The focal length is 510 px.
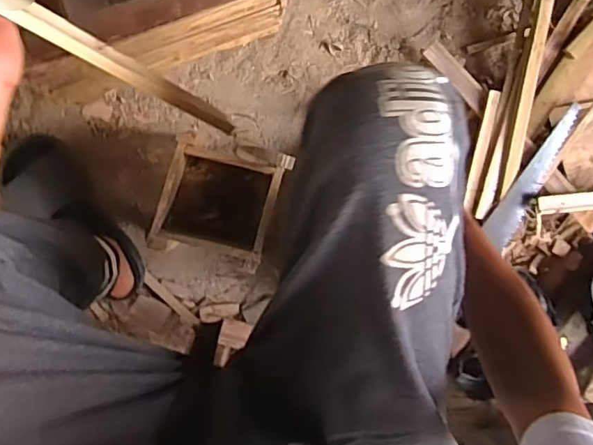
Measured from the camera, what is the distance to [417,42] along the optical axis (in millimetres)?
772

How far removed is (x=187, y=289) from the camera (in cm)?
78.9

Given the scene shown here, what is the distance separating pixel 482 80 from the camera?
2.535 feet

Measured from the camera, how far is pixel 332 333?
396 mm

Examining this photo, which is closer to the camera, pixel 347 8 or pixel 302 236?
pixel 302 236

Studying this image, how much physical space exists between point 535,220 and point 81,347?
67.6 cm

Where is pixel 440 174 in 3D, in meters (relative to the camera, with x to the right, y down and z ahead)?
(0.094, -0.032, 0.321)

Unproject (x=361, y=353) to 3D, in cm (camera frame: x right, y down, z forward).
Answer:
(4.9, 9.2, 38.4)

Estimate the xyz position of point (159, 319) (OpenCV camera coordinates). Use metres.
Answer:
(-0.198, 0.136, 0.789)

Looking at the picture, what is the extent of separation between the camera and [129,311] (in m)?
0.778

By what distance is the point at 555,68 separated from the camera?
765 millimetres

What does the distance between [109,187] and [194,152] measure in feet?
0.581

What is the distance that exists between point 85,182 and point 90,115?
96 millimetres

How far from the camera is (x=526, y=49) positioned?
725 millimetres

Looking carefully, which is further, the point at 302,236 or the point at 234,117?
the point at 234,117

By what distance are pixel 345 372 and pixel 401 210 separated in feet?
0.480

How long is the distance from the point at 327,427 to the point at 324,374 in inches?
1.79

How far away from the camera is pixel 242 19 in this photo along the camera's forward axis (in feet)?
1.957

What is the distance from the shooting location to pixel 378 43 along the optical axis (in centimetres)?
76.6

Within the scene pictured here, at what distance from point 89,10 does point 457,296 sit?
649 millimetres
